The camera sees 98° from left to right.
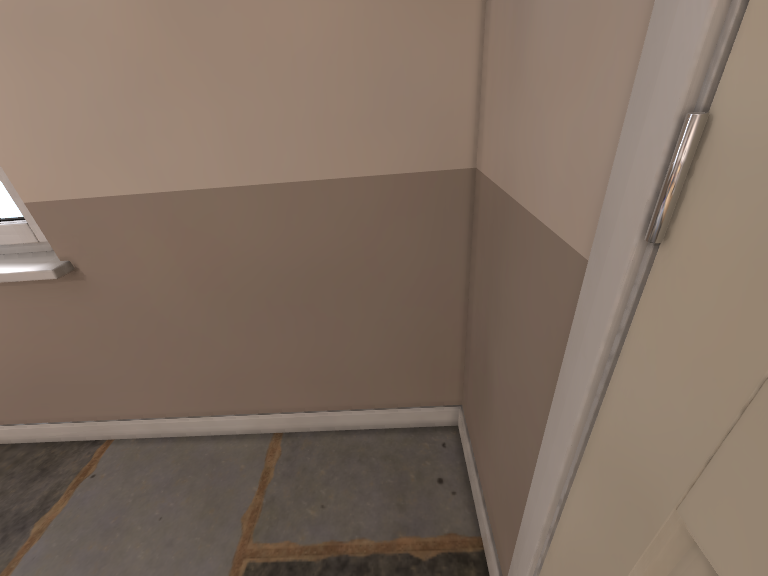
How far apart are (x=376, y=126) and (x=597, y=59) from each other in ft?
1.728

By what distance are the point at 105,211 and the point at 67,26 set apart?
40.0 cm

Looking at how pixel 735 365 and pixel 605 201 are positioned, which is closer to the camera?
pixel 735 365

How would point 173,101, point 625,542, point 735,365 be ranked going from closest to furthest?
point 735,365 → point 625,542 → point 173,101

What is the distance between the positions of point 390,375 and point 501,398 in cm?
51.2

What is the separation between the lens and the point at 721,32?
201 mm

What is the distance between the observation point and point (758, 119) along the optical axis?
18.6cm

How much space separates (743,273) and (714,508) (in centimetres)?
16.3

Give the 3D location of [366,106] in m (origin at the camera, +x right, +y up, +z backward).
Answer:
(-0.040, 0.411, -0.752)

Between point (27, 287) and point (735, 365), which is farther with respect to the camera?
point (27, 287)

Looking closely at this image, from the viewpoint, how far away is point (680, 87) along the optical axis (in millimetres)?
220

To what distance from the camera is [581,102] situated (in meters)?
0.353

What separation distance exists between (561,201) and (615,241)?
0.135 m

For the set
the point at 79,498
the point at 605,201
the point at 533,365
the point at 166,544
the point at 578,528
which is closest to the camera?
the point at 605,201

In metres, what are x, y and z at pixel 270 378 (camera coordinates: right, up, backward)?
(-0.405, -0.323, -1.185)

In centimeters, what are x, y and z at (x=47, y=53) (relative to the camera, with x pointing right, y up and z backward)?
(-71.9, 50.1, -70.9)

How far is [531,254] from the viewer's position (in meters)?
0.509

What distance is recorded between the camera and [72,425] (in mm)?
1311

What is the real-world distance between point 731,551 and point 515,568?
56.7 centimetres

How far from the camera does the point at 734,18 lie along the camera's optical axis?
0.194 metres

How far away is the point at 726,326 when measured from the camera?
0.212m

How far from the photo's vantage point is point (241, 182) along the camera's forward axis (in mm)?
840

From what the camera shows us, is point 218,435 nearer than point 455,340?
No
